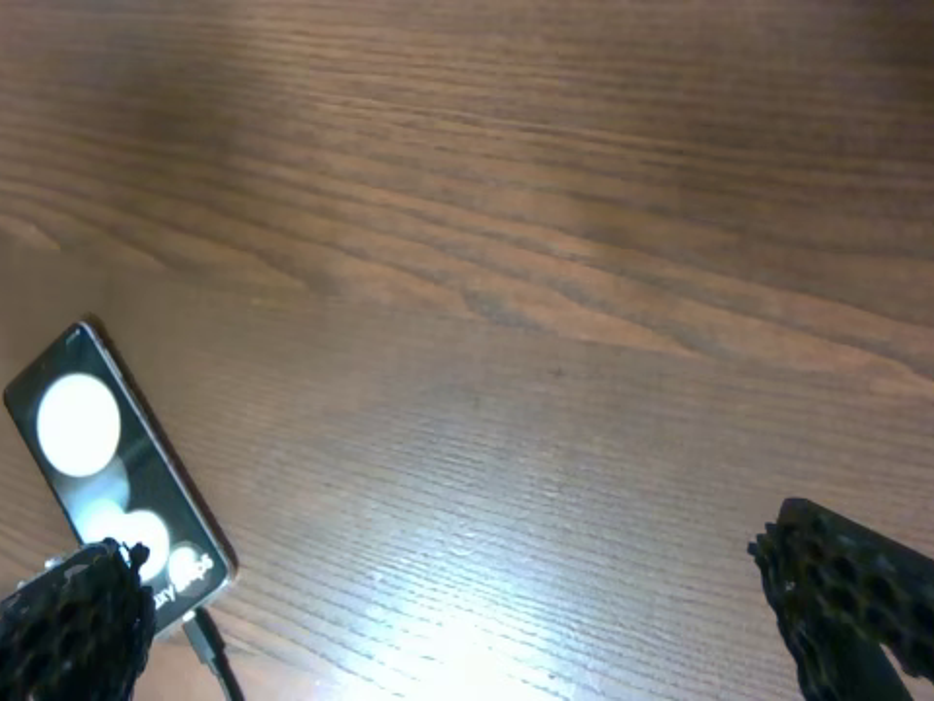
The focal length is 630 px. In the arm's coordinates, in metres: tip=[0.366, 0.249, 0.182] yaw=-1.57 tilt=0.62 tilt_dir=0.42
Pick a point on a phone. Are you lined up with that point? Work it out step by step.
Phone: at (111, 468)
Spot straight below the gripper: (549, 483)
Offset right in the image ≈ -0.227 m
Offset up in the image ≈ 0.001 m
Image right, in the arm's axes = (cos(yaw), sin(yaw)) = (cos(-1.57), sin(-1.57)) = (0.001, -1.000)
Image up, in the arm's axes = (-sin(yaw), cos(yaw)) = (1.000, 0.001)
Move = offset right · image right + offset up · image up = -0.227 · (0.001, -1.000) + 0.001 · (1.000, 0.001) = (0.001, 0.227) m
New position = tip + move = (0.366, 0.249) + (0.001, 0.227) = (0.367, 0.476) m
Length of the move = √(0.001² + 0.227²) = 0.227 m
Lined up (within 0.02 m)? 0.227 ≥ 0.02, so no
